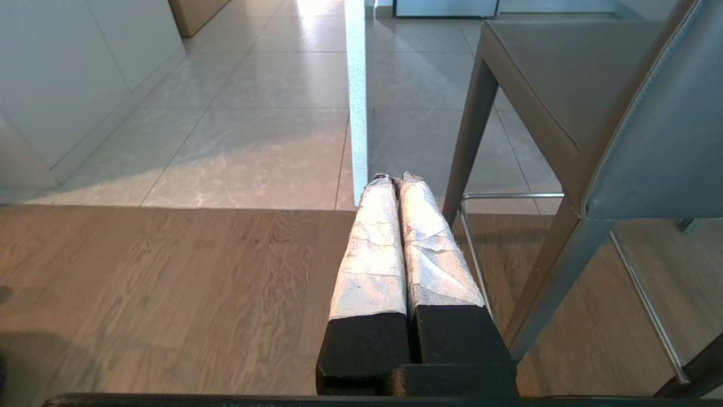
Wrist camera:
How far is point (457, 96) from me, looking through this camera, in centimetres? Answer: About 163.7cm
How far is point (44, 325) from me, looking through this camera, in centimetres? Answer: About 87.8cm
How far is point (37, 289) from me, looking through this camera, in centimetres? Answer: About 95.0cm
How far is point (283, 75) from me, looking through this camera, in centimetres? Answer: About 180.8cm
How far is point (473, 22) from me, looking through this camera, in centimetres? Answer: About 231.8cm
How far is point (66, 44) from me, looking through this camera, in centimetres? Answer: About 125.4cm
